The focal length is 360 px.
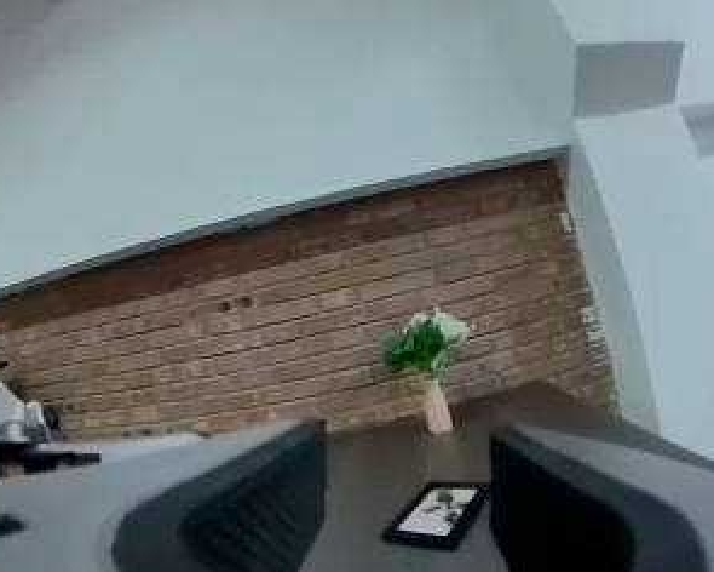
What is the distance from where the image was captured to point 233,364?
1125mm

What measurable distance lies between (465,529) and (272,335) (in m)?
0.80

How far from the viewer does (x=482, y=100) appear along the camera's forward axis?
0.95 metres

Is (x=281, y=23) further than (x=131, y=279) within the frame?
No

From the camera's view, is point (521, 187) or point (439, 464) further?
point (521, 187)

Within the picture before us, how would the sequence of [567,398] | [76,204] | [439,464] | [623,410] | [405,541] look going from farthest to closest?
[76,204] → [623,410] → [567,398] → [439,464] → [405,541]

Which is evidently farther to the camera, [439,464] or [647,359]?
[647,359]

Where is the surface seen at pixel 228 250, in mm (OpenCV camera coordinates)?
(-408, -107, 1150)

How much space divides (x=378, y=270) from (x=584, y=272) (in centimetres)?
65.0

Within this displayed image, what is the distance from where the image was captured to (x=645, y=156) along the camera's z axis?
0.82 meters

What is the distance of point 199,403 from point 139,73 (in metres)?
1.12

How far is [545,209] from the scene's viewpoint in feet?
3.39

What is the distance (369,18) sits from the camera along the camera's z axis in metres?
1.00

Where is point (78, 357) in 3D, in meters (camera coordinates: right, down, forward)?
(-1.014, 0.271, 1.198)

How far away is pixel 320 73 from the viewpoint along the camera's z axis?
1.01 metres

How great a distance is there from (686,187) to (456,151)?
2.352 feet

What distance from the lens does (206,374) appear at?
1.13 meters

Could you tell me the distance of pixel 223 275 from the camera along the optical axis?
1147 millimetres

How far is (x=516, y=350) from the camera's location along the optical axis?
1022 mm

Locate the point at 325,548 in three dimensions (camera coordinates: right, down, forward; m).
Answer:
(-0.057, 0.392, 0.496)

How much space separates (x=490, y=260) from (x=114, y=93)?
55.12 inches

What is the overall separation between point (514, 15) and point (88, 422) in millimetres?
2020

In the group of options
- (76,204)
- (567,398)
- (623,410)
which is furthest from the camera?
(76,204)
